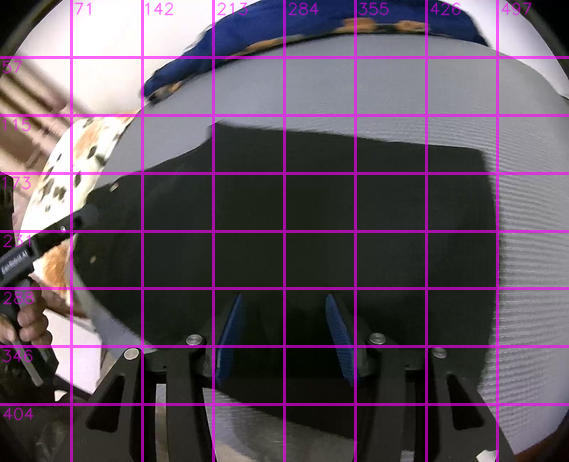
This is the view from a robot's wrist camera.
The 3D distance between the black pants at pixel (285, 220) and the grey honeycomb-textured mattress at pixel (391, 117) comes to 0.13 m.
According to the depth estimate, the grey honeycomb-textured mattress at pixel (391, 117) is 0.15 m from the camera.
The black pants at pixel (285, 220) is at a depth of 0.15 m.
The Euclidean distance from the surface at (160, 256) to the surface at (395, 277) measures 0.19 m.
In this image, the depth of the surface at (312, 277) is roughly 0.13 m.
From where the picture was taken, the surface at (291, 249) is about 0.14 m away.
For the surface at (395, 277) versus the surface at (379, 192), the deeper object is the surface at (379, 192).
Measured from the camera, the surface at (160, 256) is 0.18 m away.
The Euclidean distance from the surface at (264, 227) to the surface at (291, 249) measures 0.03 m.
